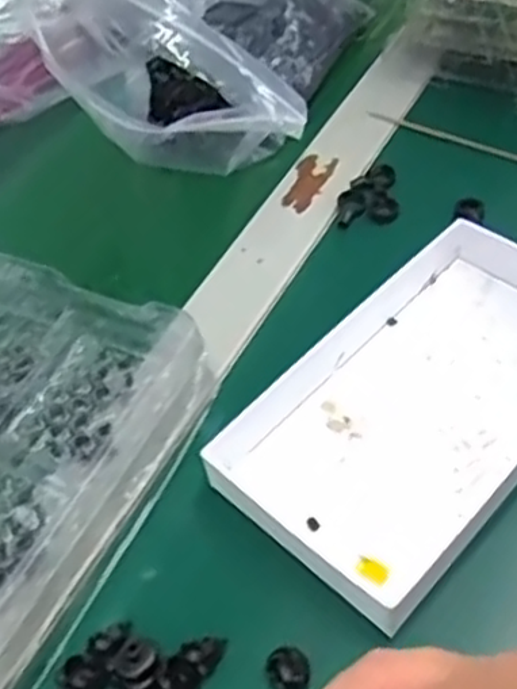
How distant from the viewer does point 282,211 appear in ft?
1.546

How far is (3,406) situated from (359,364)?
15.6cm

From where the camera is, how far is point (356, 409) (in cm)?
38.2

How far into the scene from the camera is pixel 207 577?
1.143ft

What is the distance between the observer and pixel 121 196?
1.903 feet

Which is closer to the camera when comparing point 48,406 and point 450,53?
point 48,406

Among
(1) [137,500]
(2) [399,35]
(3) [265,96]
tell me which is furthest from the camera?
(2) [399,35]

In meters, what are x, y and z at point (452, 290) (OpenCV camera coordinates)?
(0.097, -0.027, 0.423)

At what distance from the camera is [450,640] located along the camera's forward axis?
32.0 centimetres

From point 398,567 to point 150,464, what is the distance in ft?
0.364

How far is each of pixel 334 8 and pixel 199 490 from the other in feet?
1.150

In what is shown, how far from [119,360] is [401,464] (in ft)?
0.435

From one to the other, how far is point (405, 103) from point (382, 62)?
40mm

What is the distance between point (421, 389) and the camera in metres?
0.384

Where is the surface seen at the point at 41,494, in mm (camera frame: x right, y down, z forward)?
(-86, 59, 360)

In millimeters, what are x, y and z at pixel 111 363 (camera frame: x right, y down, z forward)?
(-65, 8, 395)

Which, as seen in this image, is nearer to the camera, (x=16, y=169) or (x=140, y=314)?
(x=140, y=314)

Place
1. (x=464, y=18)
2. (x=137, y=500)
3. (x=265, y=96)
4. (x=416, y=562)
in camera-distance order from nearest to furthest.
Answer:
(x=416, y=562) → (x=137, y=500) → (x=265, y=96) → (x=464, y=18)

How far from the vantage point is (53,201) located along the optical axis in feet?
1.937

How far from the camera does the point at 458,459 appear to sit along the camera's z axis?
35.8cm

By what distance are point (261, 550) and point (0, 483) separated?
10.9 centimetres

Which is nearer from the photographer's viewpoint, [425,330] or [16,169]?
[425,330]

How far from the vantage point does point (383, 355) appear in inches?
15.66
